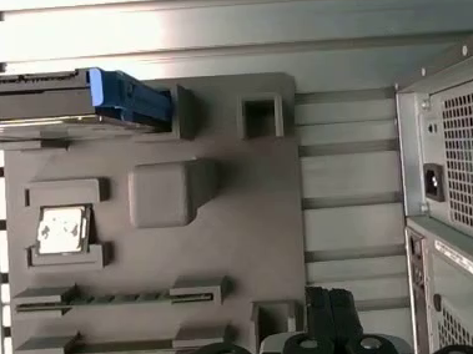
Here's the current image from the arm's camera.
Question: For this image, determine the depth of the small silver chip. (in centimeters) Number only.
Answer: 35.5

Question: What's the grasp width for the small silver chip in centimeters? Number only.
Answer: 3.6

